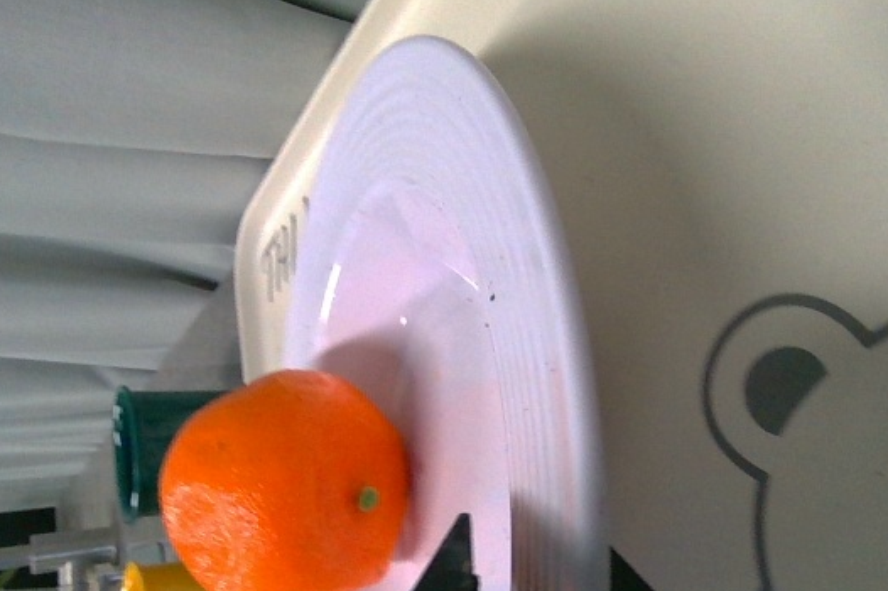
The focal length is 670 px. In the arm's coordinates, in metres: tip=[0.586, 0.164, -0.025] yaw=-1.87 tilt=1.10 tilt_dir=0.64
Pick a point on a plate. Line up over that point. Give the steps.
Plate: at (434, 286)
Going straight down, the gripper lands at: (733, 504)
Offset right in the image ~ -0.083 m
Offset up in the image ~ 0.053 m
Image right, in the arm's axes = (cos(yaw), sin(yaw)) = (cos(-1.87), sin(-1.87)) = (-0.295, -0.956)
Image up, in the arm's axes = (-sin(yaw), cos(yaw)) = (0.956, -0.295)
Move = offset right * image right + offset up * image up = -0.083 * (-0.295, -0.956) + 0.053 * (0.956, -0.295) = (0.075, 0.064) m
Target = tip + move = (0.586, 0.164) + (0.075, 0.064) = (0.661, 0.228) m
Length of the move = sqrt(0.075**2 + 0.064**2) = 0.099 m
Lined up already (within 0.02 m)? 0.099 >= 0.02, so no
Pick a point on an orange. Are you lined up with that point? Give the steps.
Orange: at (284, 480)
Going straight down, the gripper lands at: (733, 504)
Offset right in the image ~ -0.081 m
Offset up in the image ~ -0.001 m
Image right, in the arm's axes = (cos(yaw), sin(yaw)) = (cos(-1.87), sin(-1.87)) = (-0.295, -0.956)
Image up, in the arm's axes = (-sin(yaw), cos(yaw)) = (0.956, -0.295)
Move = offset right * image right + offset up * image up = -0.081 * (-0.295, -0.956) + (-0.001) * (0.956, -0.295) = (0.023, 0.078) m
Target = tip + move = (0.586, 0.164) + (0.023, 0.078) = (0.609, 0.242) m
Length of the move = sqrt(0.023**2 + 0.078**2) = 0.081 m
Lined up (within 0.02 m)? 0.081 >= 0.02, so no
